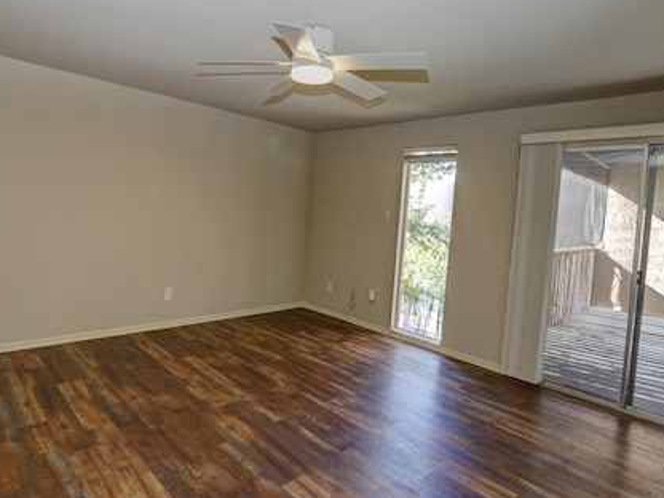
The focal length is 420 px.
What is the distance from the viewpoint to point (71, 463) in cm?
217

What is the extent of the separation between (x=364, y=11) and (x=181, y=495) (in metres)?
2.59

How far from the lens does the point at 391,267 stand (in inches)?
198

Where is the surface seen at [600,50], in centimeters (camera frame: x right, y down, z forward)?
(159, -120, 262)

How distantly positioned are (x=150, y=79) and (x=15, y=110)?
1150mm

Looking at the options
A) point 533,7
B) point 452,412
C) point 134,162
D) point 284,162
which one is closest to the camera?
point 533,7

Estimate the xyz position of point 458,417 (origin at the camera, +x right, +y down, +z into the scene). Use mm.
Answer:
(874, 1178, 3191)

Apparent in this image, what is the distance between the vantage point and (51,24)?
7.98 feet

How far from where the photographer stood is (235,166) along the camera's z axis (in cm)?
495

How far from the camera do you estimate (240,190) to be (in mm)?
5053

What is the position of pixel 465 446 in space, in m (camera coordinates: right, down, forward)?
(0.81, 1.21, 2.82)

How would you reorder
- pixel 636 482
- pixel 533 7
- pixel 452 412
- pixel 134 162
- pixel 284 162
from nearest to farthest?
pixel 533 7
pixel 636 482
pixel 452 412
pixel 134 162
pixel 284 162

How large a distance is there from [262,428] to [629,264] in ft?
10.2

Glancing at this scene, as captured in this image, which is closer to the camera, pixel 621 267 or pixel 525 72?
pixel 525 72

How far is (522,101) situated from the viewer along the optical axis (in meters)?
3.81

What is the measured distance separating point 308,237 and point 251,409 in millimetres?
3263

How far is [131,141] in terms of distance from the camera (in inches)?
157

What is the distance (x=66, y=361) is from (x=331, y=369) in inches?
88.1

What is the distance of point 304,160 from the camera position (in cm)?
574

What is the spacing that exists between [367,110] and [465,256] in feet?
5.90

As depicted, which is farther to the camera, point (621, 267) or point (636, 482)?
point (621, 267)

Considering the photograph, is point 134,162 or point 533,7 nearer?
point 533,7

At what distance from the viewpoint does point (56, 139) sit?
3.50 m
